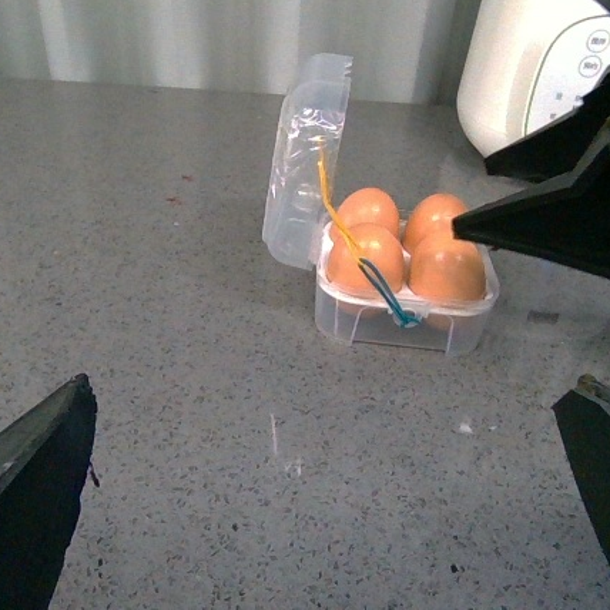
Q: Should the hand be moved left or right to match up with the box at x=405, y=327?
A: Right, no doubt.
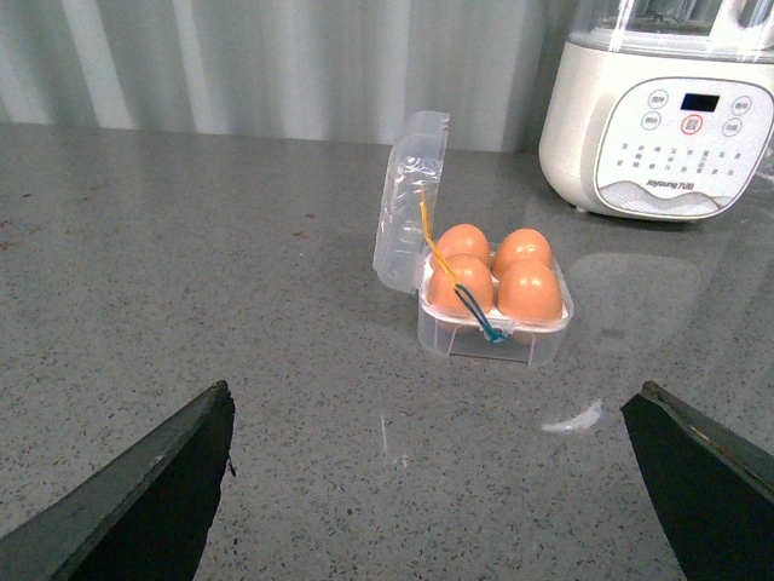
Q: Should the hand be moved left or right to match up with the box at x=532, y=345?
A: Right, no doubt.
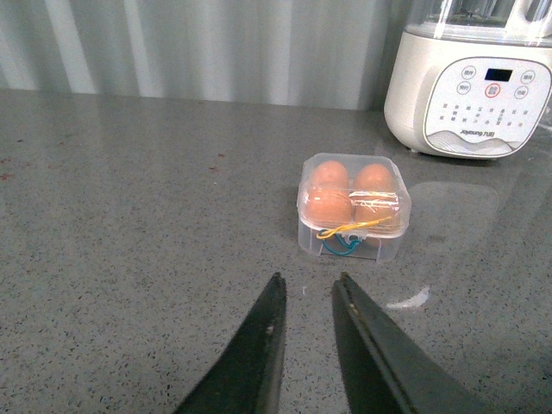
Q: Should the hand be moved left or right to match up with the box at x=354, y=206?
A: Right, no doubt.
